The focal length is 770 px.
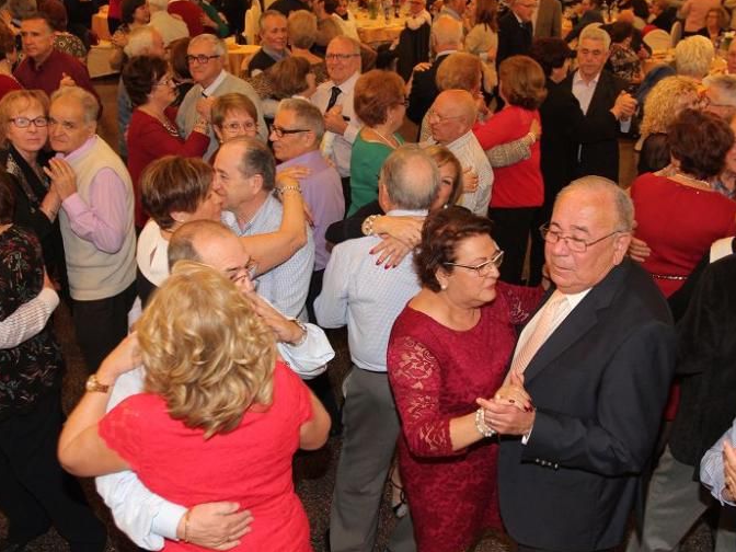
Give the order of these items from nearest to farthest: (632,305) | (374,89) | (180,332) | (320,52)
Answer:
(180,332) → (632,305) → (374,89) → (320,52)

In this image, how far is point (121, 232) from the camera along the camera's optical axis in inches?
117

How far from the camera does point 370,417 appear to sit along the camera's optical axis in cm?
255

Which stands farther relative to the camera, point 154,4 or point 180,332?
point 154,4

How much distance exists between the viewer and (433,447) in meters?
1.87

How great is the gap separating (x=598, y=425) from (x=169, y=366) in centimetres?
100

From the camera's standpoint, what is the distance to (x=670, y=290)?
297cm

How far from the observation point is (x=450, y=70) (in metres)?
4.05

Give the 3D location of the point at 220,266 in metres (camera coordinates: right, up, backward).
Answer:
(-0.35, 0.02, -1.86)

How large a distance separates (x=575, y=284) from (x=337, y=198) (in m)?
1.49

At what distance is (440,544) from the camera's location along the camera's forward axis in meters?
2.25

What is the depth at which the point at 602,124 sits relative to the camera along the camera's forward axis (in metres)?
4.38

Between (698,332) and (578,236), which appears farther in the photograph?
(698,332)

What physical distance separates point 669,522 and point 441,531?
0.80m

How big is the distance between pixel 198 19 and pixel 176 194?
5.56 meters

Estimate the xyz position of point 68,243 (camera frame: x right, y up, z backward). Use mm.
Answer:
(-1169, 127, -3041)

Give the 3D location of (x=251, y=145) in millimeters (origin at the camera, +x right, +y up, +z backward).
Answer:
(-390, 439, -2596)

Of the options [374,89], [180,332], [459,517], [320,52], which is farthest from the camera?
[320,52]

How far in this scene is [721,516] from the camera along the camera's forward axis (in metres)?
2.95

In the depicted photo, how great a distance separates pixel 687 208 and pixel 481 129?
1.38 m

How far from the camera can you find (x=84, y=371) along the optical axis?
3945mm

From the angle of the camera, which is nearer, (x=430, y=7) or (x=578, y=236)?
(x=578, y=236)

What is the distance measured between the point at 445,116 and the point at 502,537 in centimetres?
181
